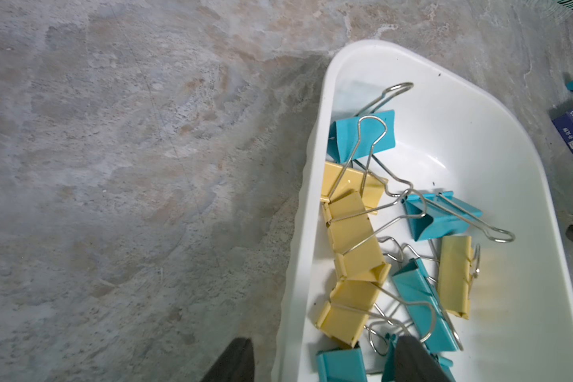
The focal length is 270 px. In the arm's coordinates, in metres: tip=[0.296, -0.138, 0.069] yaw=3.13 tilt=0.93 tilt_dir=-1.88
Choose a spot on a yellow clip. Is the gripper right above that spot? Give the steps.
Yellow clip: at (455, 279)
Where the gripper would land: (284, 340)
Offset right in the image ≈ 0.119 m
Offset up in the image ≈ 0.033 m
Image right, in the arm's axes = (cos(yaw), sin(yaw)) = (cos(3.13), sin(3.13)) = (-1.000, 0.012)
Image up, in the arm's axes = (-sin(yaw), cos(yaw)) = (-0.012, -1.000)
Move = offset right * image right + offset up * image up = 0.119 * (-1.000, 0.012) + 0.033 * (-0.012, -1.000) = (-0.119, -0.032) m
New position = tip + move = (0.296, -0.138) + (-0.119, -0.032) = (0.177, -0.170) m
Distance to move = sqrt((-0.119)^2 + (-0.032)^2) = 0.123 m
Lined up (within 0.02 m)? 0.123 >= 0.02, so no
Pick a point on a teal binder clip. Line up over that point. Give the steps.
Teal binder clip: at (415, 290)
Where the gripper would land: (284, 340)
Offset right in the image ≈ 0.084 m
Offset up in the image ≈ 0.026 m
Image right, in the arm's axes = (cos(yaw), sin(yaw)) = (cos(3.13), sin(3.13)) = (-1.000, 0.012)
Image up, in the arm's axes = (-sin(yaw), cos(yaw)) = (-0.012, -1.000)
Move = offset right * image right + offset up * image up = 0.084 * (-1.000, 0.012) + 0.026 * (-0.012, -1.000) = (-0.084, -0.025) m
New position = tip + move = (0.296, -0.138) + (-0.084, -0.025) = (0.212, -0.163) m
Distance to move = sqrt((-0.084)^2 + (-0.025)^2) = 0.088 m
Already lined up (within 0.02 m)? 0.088 >= 0.02, so no
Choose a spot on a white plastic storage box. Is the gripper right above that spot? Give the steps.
White plastic storage box: at (462, 149)
Where the gripper would land: (284, 340)
Offset right in the image ≈ 0.131 m
Offset up in the image ≈ 0.126 m
Image right, in the arm's axes = (cos(yaw), sin(yaw)) = (cos(3.13), sin(3.13)) = (-1.000, 0.012)
Image up, in the arm's axes = (-sin(yaw), cos(yaw)) = (-0.012, -1.000)
Move = offset right * image right + offset up * image up = 0.131 * (-1.000, 0.012) + 0.126 * (-0.012, -1.000) = (-0.133, -0.124) m
New position = tip + move = (0.296, -0.138) + (-0.133, -0.124) = (0.163, -0.262) m
Distance to move = sqrt((-0.133)^2 + (-0.124)^2) = 0.182 m
Lined up (within 0.02 m)? 0.182 >= 0.02, so no
